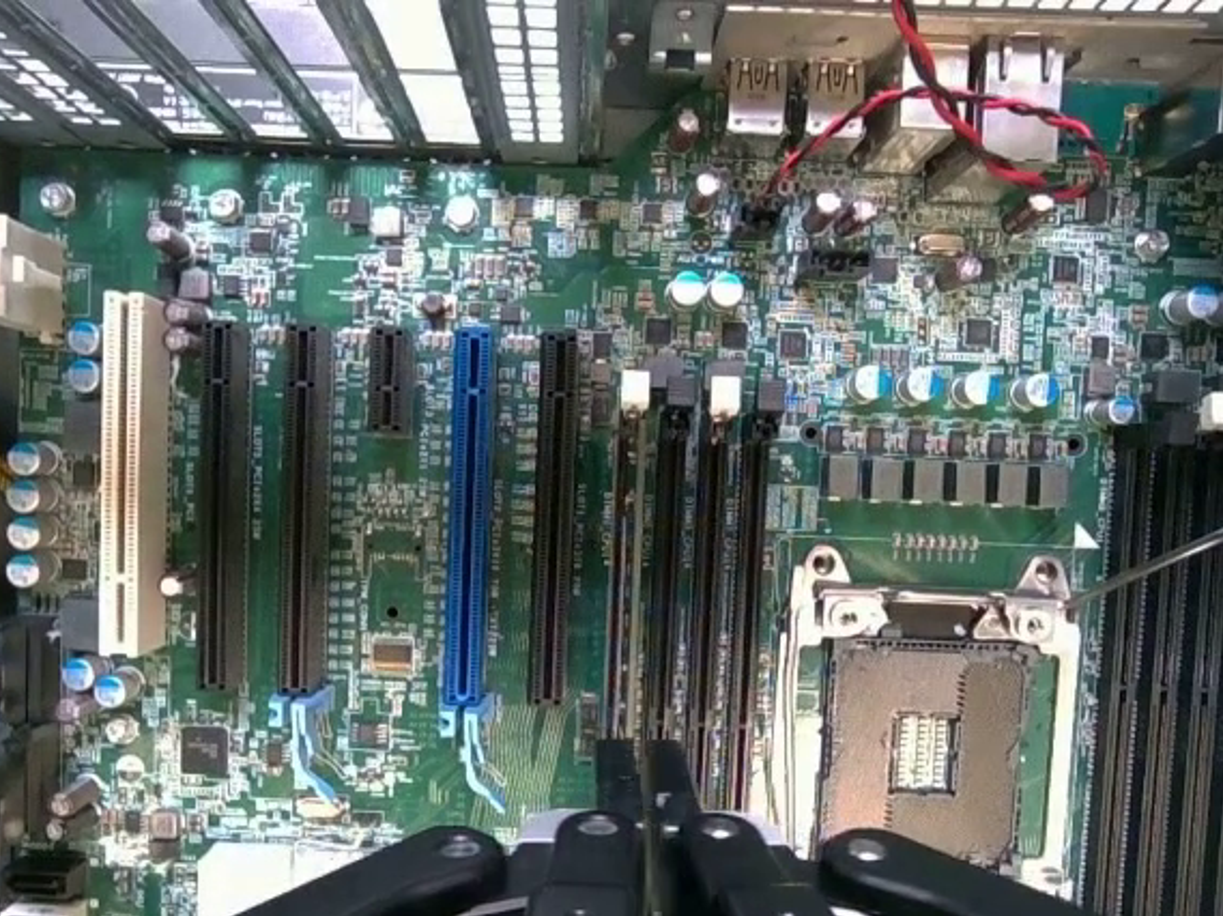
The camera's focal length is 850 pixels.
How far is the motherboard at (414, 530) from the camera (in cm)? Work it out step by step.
True size ~ 27.2 cm
Edge pixels: (27, 559), (1114, 480)
Size in pixels = sqrt((1114 - 27)**2 + (559 - 480)**2) = 1090 px
Depth = focal length * true size / size in pixels = 850 * 27.2 / 1090 = 21.2 cm
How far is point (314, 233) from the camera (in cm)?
20.9
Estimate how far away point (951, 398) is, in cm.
21.0
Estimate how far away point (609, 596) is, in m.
0.212
